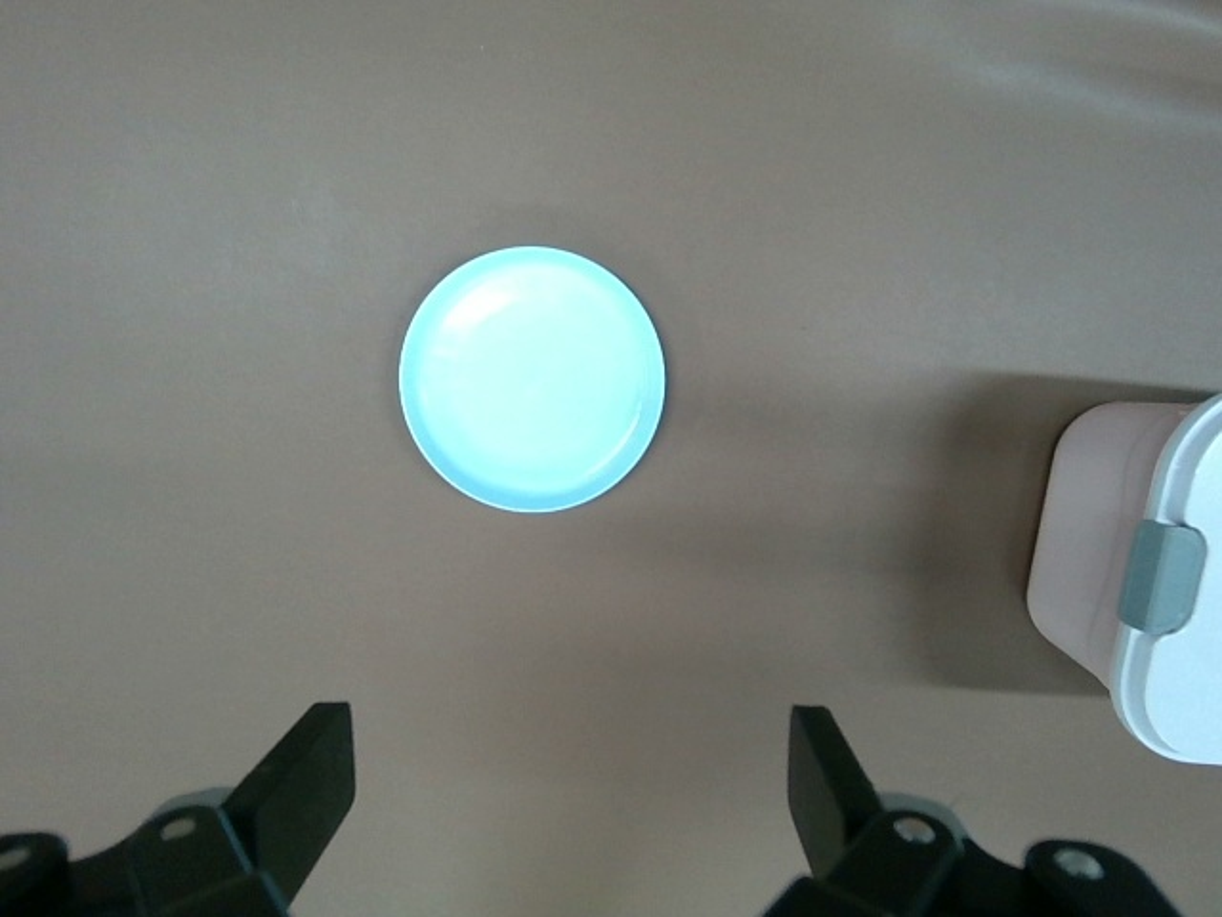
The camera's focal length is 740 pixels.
- width across the light blue plate at pixel 531,371: 18.5 cm
- the light blue plate at pixel 531,371 depth (from camera): 53.1 cm
